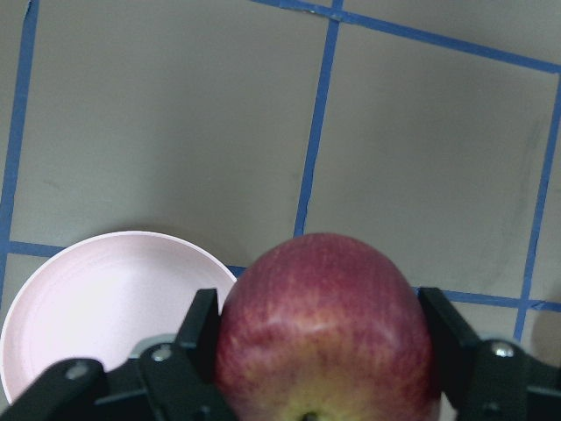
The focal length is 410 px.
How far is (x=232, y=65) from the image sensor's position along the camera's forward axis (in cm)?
35.0

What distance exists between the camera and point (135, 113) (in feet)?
1.115

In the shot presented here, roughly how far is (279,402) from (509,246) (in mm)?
371

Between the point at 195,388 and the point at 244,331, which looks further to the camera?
the point at 244,331

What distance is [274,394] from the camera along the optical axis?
0.375 feet

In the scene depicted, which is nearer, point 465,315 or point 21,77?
point 21,77

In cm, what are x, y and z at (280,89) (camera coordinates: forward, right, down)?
(35.8, -0.7, -10.4)

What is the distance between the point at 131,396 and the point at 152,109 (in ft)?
0.935

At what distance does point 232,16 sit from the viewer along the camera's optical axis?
0.346 metres

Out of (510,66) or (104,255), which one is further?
(510,66)

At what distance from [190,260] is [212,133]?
0.356 feet

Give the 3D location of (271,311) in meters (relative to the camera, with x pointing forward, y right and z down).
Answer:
(0.120, -0.005, 0.030)

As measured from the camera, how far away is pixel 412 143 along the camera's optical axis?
38.3 cm

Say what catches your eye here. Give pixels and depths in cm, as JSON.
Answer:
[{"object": "pale-pink plate", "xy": [88, 303], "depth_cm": 33.9}, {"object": "apple", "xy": [324, 333], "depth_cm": 11.4}]

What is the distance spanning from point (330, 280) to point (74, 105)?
297 millimetres

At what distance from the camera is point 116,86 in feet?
1.101

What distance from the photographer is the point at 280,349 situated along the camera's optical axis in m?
0.114

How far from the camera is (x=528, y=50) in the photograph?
396 mm
